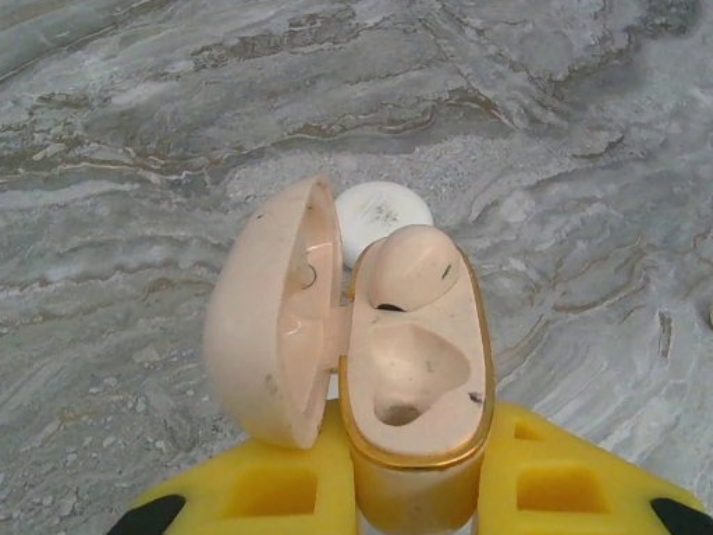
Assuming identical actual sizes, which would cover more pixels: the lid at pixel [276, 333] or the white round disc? the lid
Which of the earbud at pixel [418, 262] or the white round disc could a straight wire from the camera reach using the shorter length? the earbud
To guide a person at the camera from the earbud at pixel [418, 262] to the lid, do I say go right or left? left
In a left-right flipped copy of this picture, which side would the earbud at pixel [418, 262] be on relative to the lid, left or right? left
